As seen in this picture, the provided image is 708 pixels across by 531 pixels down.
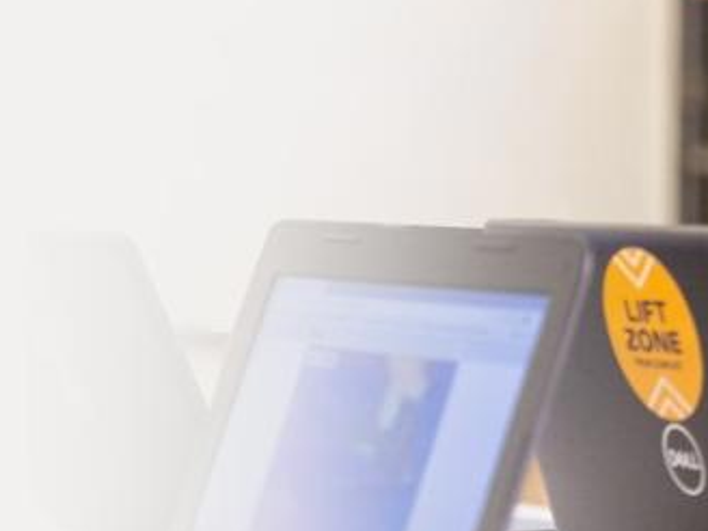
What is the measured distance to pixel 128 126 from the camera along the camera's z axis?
509cm

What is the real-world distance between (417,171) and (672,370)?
439 centimetres

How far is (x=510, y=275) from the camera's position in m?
1.14

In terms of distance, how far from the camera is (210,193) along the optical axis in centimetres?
523

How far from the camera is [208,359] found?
180cm

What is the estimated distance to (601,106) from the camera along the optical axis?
19.6 feet

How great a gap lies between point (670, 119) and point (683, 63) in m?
0.15

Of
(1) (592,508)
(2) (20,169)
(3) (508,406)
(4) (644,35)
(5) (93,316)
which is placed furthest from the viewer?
(4) (644,35)

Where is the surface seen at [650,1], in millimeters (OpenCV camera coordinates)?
(681, -607, 5998)

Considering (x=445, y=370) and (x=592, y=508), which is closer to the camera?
(x=445, y=370)

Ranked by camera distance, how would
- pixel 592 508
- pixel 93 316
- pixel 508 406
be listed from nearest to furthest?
pixel 508 406 → pixel 592 508 → pixel 93 316

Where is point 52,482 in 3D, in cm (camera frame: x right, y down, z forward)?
(-22, 16, 198)

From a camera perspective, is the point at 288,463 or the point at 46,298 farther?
the point at 46,298

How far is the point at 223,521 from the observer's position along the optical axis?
1283 millimetres

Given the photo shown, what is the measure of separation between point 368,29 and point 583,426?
14.0 feet

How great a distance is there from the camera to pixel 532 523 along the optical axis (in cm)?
195

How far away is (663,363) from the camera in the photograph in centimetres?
129

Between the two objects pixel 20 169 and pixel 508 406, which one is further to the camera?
pixel 20 169

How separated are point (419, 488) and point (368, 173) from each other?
445 centimetres

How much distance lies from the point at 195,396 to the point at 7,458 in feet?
0.99

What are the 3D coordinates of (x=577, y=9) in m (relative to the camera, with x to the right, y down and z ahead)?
(0.51, -0.58, 5.94)

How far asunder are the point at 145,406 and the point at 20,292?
0.64 ft

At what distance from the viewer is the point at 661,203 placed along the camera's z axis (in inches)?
237
